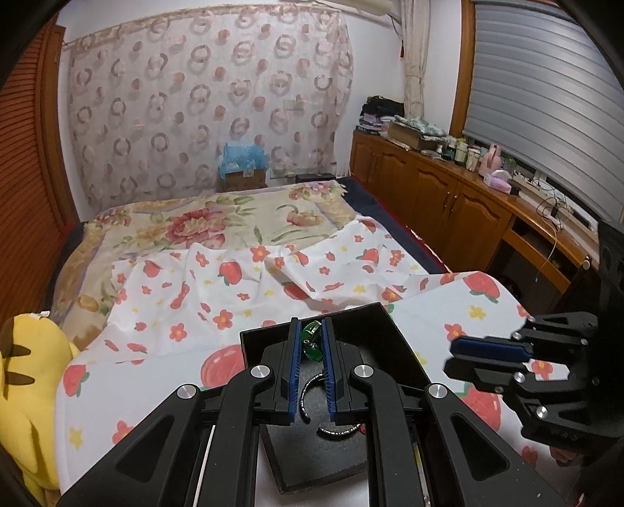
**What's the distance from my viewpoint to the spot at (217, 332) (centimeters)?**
49.3 cm

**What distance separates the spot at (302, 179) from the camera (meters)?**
1.945 m

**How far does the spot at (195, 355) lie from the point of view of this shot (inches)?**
8.4 in

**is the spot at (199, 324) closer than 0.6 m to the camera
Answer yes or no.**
yes

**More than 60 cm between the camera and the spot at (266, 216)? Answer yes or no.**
yes

